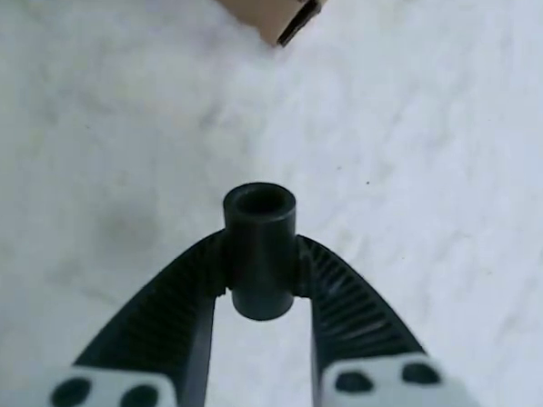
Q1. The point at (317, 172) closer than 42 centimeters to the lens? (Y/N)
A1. Y.

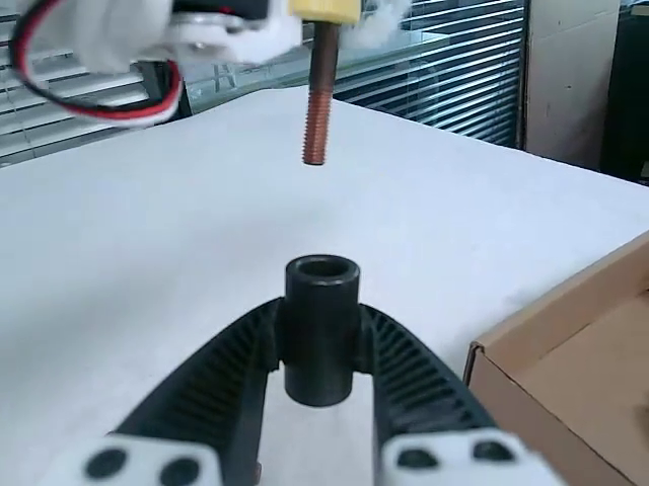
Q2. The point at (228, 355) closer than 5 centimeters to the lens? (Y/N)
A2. N.

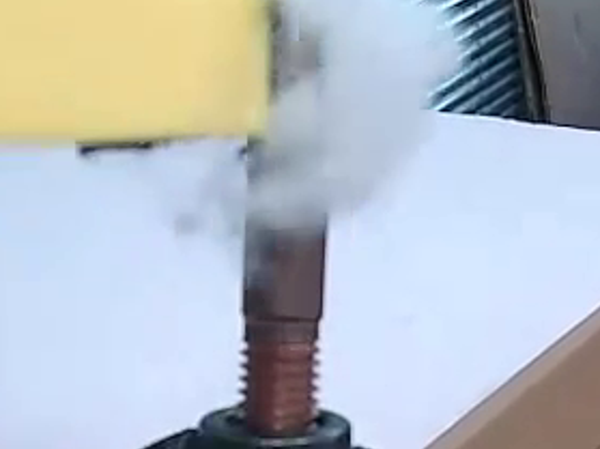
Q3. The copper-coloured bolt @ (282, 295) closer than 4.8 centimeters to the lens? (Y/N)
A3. N.

